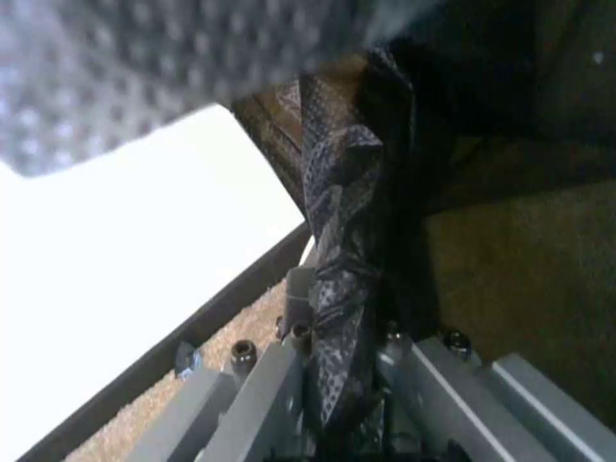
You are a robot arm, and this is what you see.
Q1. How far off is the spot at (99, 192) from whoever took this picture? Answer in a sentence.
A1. The camera is 338 mm from the spot at (99, 192).

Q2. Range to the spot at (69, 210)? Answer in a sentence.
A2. I'd estimate 335 mm.

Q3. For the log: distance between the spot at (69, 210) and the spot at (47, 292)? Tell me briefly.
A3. About 90 mm, straight-line.

